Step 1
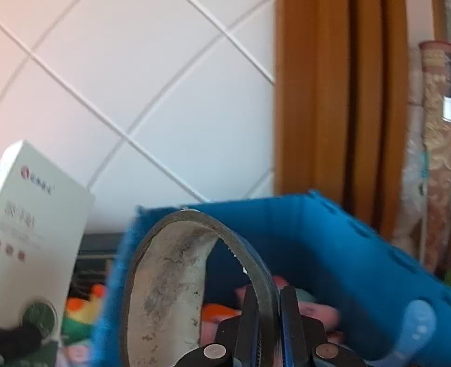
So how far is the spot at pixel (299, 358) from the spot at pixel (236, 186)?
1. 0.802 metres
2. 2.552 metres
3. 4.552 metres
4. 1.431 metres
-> 1.
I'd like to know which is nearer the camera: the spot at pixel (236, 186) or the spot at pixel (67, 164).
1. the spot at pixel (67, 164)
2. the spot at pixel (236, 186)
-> 1.
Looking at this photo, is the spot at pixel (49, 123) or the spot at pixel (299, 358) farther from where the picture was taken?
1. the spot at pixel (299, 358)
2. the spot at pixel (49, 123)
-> 2.
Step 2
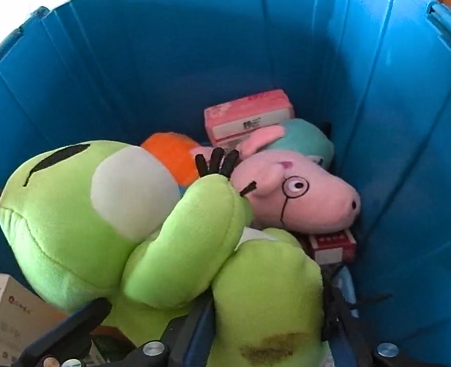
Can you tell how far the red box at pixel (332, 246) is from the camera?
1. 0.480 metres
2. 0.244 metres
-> 2.
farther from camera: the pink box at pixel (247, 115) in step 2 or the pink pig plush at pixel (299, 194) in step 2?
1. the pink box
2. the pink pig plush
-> 1.
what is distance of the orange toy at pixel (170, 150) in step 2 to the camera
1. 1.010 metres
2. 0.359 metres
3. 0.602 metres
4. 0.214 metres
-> 2.
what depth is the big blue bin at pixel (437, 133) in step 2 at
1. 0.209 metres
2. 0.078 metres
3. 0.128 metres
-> 3.
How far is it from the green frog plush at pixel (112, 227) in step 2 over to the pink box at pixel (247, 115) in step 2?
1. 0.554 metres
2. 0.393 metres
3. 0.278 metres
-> 3.
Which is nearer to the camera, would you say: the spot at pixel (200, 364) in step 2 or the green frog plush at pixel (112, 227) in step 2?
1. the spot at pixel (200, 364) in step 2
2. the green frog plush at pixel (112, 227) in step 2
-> 1.
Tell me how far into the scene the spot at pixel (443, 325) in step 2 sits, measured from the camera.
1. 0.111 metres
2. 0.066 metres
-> 1.
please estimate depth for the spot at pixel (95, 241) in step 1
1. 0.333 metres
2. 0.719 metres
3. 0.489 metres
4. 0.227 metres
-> 2.
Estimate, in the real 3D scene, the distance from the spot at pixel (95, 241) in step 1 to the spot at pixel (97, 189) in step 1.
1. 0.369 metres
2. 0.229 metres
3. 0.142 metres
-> 3.
